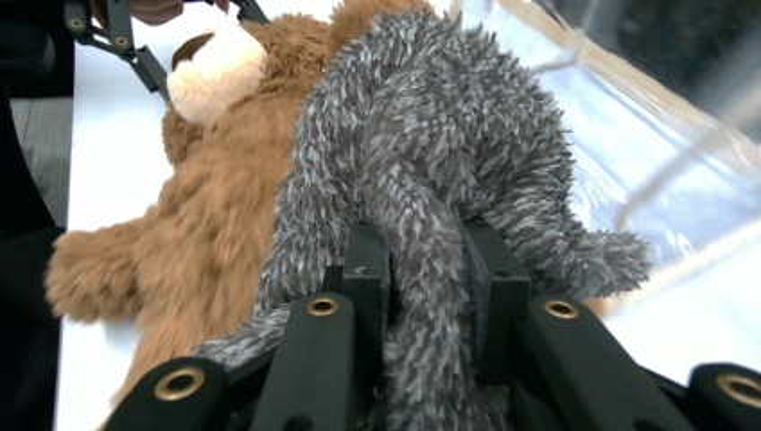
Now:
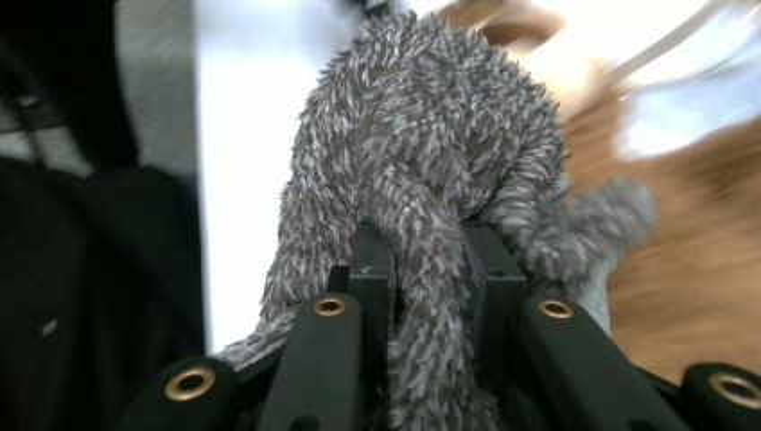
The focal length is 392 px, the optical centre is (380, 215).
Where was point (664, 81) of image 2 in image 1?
hidden
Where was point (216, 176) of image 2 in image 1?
[78, 213]
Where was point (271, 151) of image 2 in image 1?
[129, 187]
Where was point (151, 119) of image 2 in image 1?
hidden
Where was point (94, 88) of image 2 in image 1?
out of view
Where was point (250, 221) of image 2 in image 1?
hidden
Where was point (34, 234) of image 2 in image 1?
out of view
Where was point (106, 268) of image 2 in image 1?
out of view
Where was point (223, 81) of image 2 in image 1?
[92, 142]
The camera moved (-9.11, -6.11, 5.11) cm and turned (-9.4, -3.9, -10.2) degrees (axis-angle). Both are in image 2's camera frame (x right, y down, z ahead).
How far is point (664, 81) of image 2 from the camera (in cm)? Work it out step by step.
In image 1: hidden, so can't triangulate
Estimated depth ≈ 30.7 cm
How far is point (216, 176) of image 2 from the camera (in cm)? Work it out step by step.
In image 1: (78, 213)
Lens distortion: small
Corrected for the turn = (78, 213) rotated by (9.4, 3.9, 10.2) degrees = (122, 100)
Disparity in x = 122 - 216 = -94 px
Pixels from centre = 122 - 380 = -258 px
Depth = (focal length × move right - pixels from centre × move ahead) / disparity = (392 × (-9.11) - (-258) × 5.11) / (-94) = (-3571.12 - (-1318.38)) / (-94) = -2252.74 / (-94) = 24.0 cm
